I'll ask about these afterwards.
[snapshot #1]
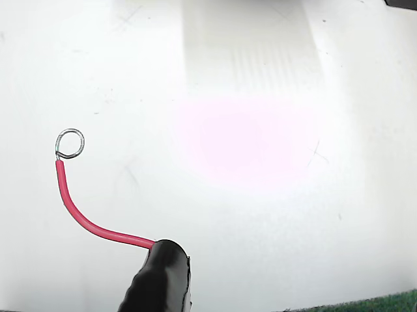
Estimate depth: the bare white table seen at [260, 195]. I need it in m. 0.249 meters
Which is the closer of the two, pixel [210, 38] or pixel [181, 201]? pixel [181, 201]
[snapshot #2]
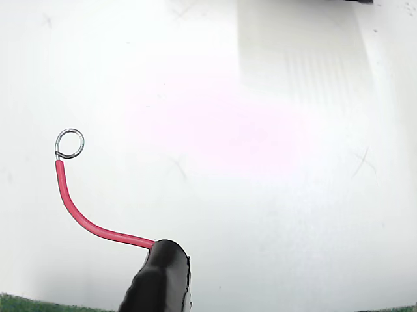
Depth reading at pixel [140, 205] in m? 0.245 meters
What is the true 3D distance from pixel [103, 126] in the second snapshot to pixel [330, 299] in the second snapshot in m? 0.166 meters
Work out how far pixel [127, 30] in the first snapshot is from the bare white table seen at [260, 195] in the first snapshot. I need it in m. 0.147 meters
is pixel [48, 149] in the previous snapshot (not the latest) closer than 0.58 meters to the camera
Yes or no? yes
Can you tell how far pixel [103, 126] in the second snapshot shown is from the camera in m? 0.265 meters
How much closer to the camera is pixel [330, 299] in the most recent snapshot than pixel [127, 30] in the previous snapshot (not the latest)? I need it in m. 0.073 meters
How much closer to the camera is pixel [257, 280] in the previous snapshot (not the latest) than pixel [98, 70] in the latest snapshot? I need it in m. 0.055 meters
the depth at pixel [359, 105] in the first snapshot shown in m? 0.276 meters
